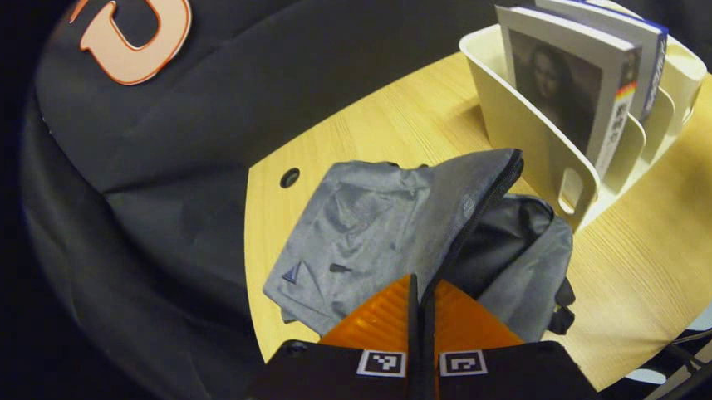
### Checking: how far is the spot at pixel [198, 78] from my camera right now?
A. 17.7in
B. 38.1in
A

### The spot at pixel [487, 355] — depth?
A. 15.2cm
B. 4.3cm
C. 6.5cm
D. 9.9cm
C

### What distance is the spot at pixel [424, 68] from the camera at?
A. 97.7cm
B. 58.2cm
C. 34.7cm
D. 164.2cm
B

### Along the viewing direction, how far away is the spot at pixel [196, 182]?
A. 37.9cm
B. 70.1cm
B

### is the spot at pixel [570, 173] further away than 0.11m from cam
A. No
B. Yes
B

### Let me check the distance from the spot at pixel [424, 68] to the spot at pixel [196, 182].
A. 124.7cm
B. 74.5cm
B

